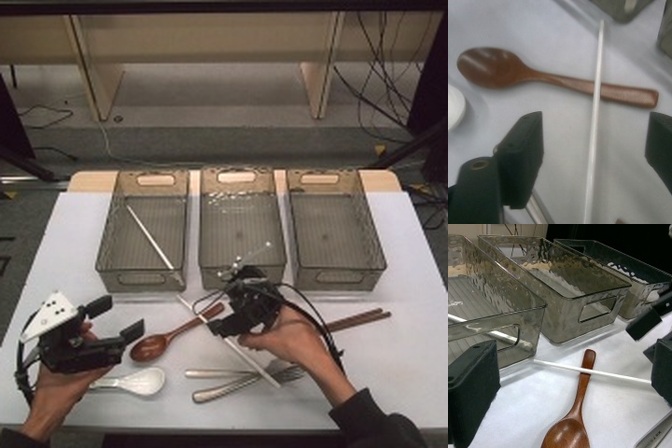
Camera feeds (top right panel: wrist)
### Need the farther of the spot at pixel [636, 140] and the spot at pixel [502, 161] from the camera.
the spot at pixel [636, 140]

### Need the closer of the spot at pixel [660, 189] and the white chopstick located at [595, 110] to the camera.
the spot at pixel [660, 189]

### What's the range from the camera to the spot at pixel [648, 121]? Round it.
15 centimeters

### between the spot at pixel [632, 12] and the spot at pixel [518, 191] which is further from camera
the spot at pixel [632, 12]

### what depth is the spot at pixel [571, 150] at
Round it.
16 centimeters

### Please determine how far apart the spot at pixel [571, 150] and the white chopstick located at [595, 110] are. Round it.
4 centimeters

